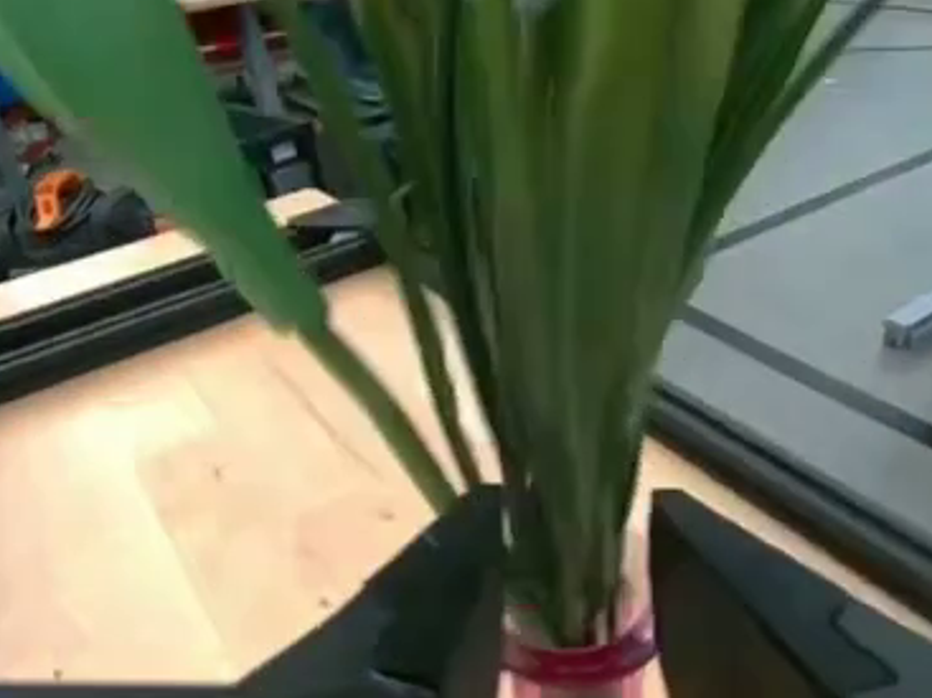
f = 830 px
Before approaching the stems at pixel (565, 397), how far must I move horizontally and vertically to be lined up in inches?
Left: 0.1 inches, up: 0.8 inches.
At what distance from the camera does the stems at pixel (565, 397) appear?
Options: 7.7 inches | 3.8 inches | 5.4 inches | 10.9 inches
3.8 inches
